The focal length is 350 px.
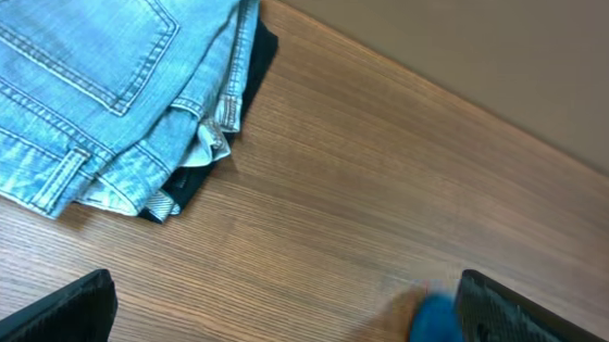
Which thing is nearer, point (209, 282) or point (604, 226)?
point (209, 282)

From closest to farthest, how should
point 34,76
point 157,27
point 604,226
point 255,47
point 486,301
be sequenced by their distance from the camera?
point 486,301, point 34,76, point 157,27, point 255,47, point 604,226

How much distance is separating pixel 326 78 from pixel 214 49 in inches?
5.96

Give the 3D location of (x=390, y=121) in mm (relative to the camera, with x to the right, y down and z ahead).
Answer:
(108, -63, 448)

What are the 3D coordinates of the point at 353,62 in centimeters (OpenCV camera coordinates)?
(6.3, -14.1, 45.5)

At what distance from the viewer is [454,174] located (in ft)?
1.51

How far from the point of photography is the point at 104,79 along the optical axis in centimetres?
28.3

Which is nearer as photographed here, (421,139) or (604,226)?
(421,139)

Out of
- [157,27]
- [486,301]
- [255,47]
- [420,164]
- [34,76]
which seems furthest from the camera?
[420,164]

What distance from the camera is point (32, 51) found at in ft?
0.86

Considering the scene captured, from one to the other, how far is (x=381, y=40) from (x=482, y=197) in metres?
0.24

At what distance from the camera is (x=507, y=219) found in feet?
1.54

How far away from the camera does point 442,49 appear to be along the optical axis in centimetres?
44.7

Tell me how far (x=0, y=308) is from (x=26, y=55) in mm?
190

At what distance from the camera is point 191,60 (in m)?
0.32

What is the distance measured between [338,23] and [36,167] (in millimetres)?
368

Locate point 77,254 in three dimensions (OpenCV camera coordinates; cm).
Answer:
(-18.2, 6.7, 27.5)

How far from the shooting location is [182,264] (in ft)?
0.99

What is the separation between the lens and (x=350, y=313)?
0.35 metres

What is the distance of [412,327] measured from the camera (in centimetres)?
36.9

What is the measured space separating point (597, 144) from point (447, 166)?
260 millimetres

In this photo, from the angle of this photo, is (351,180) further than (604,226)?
No

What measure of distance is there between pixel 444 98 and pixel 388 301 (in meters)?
0.29
